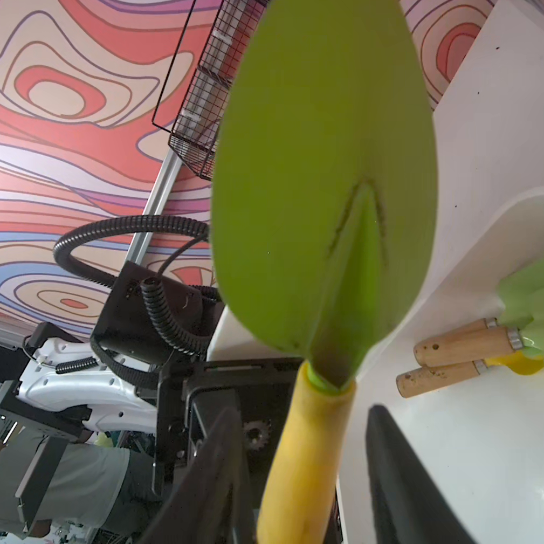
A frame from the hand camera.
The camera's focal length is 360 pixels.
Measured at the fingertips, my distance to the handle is 7 millimetres.
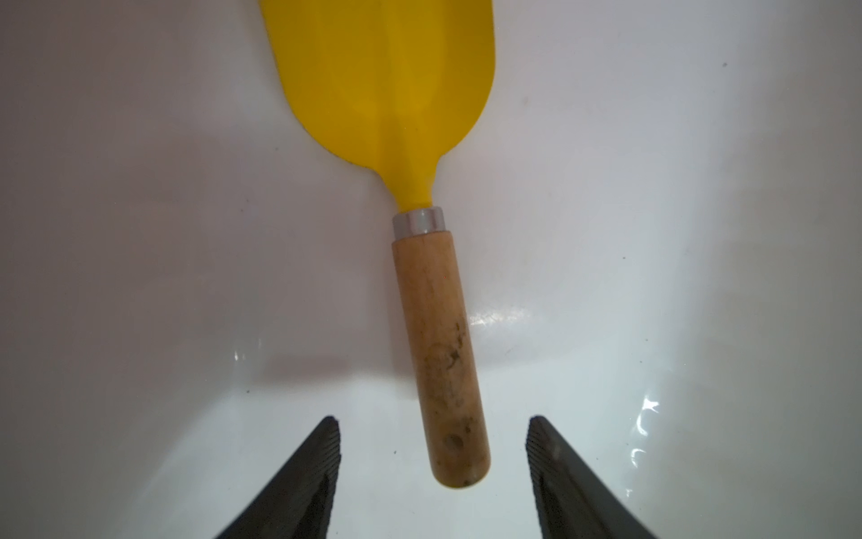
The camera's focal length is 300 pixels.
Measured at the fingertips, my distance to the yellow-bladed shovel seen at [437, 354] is 23 millimetres.
